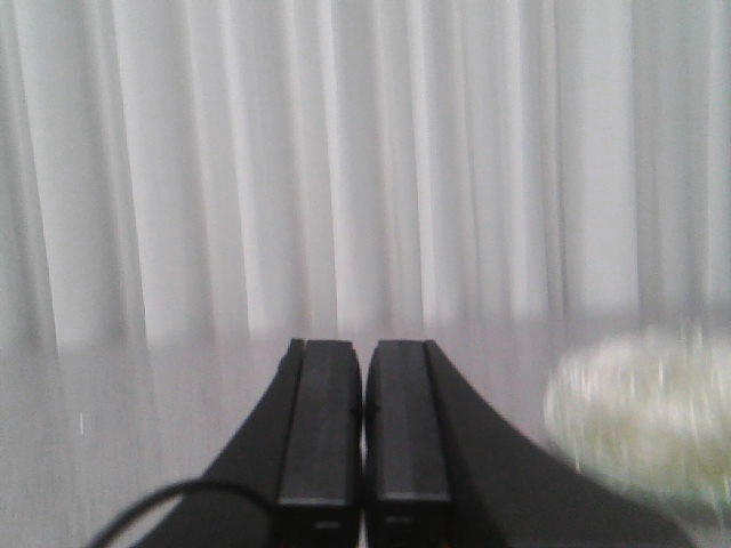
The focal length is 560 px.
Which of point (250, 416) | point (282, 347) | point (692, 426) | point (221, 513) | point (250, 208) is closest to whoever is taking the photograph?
point (221, 513)

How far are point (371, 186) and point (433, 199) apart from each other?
0.093 meters

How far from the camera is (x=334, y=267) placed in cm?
83.3

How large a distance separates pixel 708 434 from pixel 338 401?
1.092 ft

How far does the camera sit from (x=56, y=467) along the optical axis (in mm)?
445

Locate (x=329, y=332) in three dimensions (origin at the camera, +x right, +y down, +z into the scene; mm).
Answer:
(-55, 127, 841)

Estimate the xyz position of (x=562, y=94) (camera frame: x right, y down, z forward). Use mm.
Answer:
(280, -220, 804)

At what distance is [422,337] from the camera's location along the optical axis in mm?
768

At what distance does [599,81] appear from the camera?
78.8cm

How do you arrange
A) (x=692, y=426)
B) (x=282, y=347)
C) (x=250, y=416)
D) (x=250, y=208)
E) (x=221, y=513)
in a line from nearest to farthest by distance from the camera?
(x=221, y=513) → (x=250, y=416) → (x=692, y=426) → (x=282, y=347) → (x=250, y=208)

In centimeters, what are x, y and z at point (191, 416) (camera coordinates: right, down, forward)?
(-16.5, 15.8, 53.1)

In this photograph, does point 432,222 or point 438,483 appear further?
point 432,222

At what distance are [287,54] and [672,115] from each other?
1.824 feet

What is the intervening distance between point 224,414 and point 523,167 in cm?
52.4

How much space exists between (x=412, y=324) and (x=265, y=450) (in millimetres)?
764

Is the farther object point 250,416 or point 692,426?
point 692,426

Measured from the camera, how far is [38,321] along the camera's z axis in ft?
2.627

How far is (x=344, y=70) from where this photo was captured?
79.3 cm

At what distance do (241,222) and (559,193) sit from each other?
47.0 centimetres

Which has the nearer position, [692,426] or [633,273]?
[692,426]

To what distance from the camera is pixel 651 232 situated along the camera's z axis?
84.0 centimetres

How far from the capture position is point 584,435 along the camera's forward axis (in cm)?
39.2

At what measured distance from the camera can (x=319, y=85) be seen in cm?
80.0
